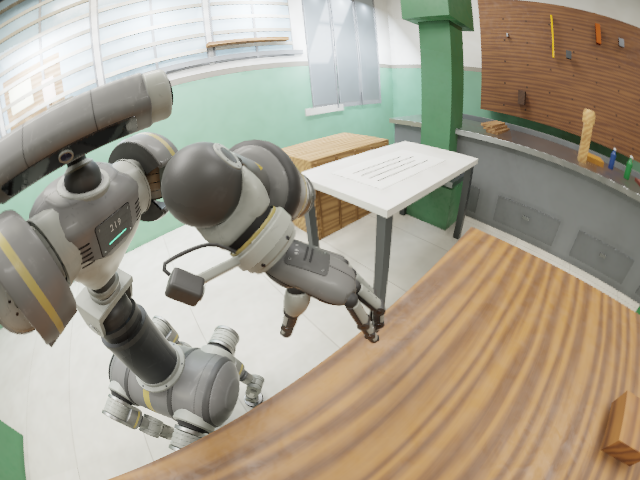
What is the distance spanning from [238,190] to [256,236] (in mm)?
40

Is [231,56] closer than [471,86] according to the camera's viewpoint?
Yes

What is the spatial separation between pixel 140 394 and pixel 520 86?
164.99 inches

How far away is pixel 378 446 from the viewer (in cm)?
33.1

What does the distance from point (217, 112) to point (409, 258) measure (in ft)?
8.034

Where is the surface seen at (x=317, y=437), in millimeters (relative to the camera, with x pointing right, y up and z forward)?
(-4, -347, 358)

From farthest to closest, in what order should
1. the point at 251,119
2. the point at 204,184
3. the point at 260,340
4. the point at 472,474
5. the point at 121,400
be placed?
the point at 251,119, the point at 260,340, the point at 121,400, the point at 472,474, the point at 204,184

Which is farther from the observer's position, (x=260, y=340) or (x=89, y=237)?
(x=260, y=340)

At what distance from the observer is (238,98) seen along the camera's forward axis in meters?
2.510

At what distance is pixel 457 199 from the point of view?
2080 millimetres

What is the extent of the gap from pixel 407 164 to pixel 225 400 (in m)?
1.554

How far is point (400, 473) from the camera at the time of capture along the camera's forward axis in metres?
0.282

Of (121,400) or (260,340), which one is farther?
(260,340)

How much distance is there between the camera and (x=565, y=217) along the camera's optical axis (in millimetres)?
1452

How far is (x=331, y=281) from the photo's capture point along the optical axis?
21.9 cm

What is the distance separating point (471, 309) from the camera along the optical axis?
0.551 m

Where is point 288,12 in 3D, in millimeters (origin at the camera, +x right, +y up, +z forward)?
(-392, 2831, 2290)

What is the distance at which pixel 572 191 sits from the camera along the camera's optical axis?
132.7 centimetres

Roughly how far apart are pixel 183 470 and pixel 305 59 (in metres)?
3.731

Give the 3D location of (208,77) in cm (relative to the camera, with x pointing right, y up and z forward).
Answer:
(-119.2, 173.7, 218.0)

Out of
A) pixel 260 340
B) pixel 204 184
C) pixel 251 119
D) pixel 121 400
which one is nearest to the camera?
pixel 204 184

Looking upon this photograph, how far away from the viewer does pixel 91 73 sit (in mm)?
1349

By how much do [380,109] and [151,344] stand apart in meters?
4.544
